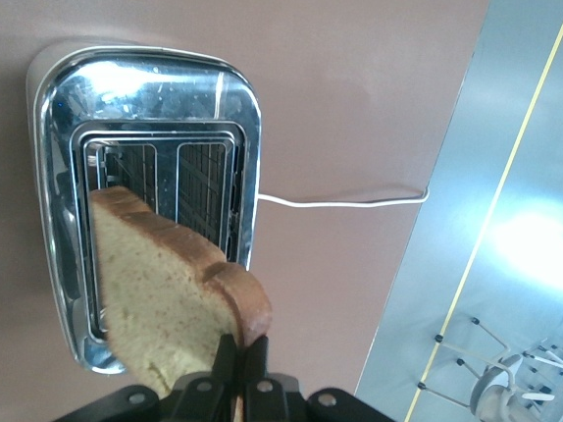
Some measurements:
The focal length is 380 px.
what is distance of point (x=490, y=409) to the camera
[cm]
roughly 259.3 centimetres
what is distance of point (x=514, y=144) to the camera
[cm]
roughly 250.5 centimetres
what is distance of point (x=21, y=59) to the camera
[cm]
roughly 33.8 centimetres
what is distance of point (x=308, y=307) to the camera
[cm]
roughly 69.4 centimetres
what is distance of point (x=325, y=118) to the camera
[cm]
roughly 55.6 centimetres
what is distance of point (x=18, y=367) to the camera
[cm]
roughly 43.5 centimetres
